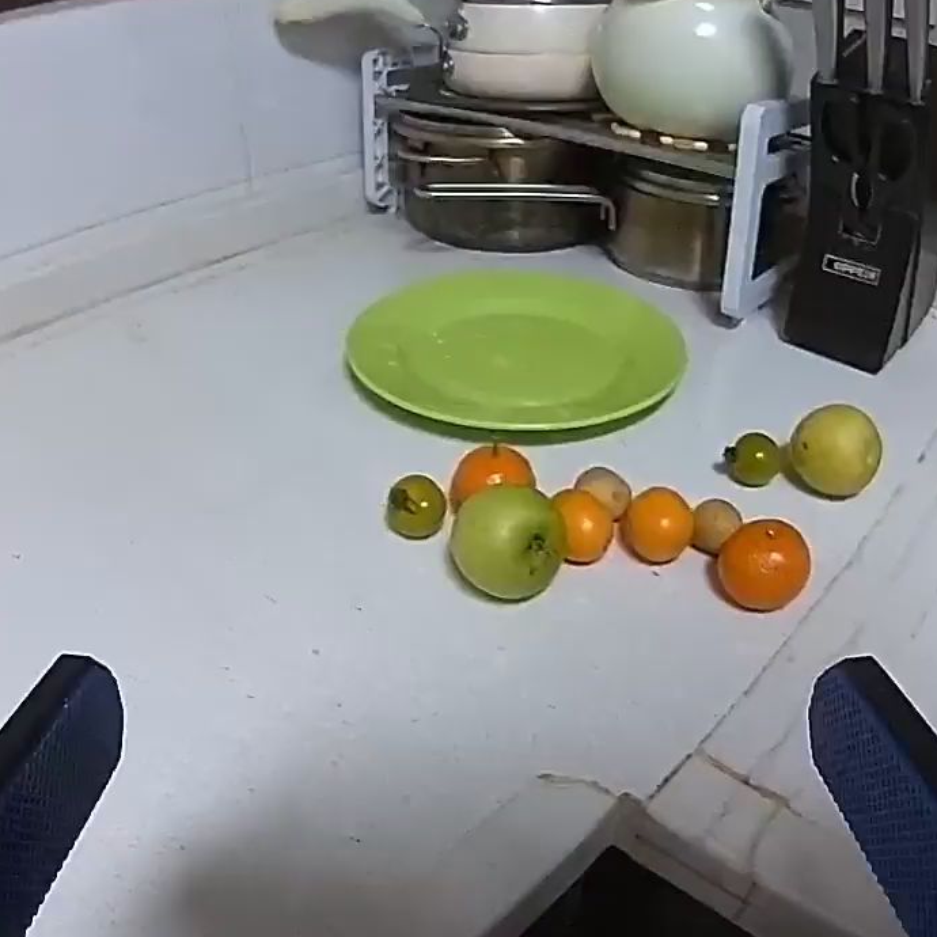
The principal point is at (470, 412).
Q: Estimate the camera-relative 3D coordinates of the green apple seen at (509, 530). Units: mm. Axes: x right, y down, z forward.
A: (19, 44, 349)
